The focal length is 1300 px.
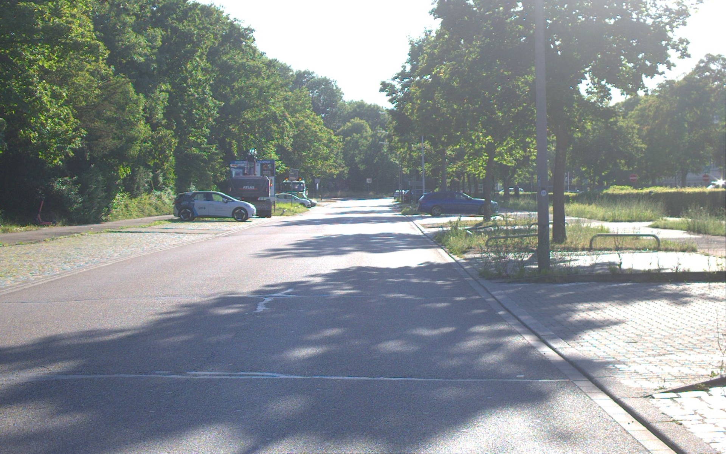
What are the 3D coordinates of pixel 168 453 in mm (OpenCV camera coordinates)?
(-1110, 1326, 7489)

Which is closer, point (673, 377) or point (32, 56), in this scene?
point (673, 377)

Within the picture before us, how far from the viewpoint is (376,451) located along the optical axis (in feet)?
24.7

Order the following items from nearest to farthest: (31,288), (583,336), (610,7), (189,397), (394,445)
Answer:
1. (394,445)
2. (189,397)
3. (583,336)
4. (31,288)
5. (610,7)

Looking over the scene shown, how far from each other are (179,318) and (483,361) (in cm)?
500

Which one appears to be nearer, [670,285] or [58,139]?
[670,285]

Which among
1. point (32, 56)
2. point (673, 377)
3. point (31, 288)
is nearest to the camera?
point (673, 377)

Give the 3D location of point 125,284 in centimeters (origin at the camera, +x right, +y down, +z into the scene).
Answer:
(-381, 100, 2101)

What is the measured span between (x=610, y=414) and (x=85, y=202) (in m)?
49.2

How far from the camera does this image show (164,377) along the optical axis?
1050 cm

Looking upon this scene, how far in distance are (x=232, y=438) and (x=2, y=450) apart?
1346mm

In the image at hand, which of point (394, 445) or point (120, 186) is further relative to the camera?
point (120, 186)

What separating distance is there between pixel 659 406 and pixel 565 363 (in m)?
2.48

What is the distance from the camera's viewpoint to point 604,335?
43.9ft

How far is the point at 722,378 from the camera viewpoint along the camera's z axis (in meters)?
9.76

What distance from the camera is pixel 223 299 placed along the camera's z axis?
17.3 m

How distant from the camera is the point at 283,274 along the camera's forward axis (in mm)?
22288

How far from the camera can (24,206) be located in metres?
55.6

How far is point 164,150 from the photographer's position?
2584 inches

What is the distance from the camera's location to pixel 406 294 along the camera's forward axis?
1845 cm

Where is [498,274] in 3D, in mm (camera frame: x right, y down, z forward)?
(2296, 855, 21516)

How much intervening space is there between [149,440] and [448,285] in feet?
41.9

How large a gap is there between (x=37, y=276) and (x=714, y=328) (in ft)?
45.0
